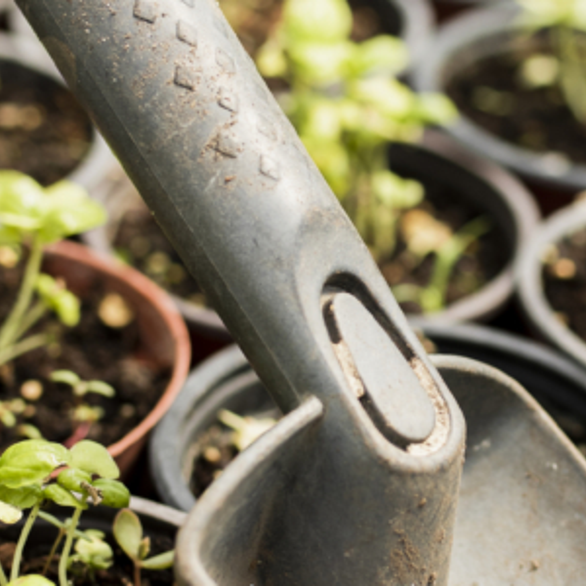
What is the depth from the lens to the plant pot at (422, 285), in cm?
60.3
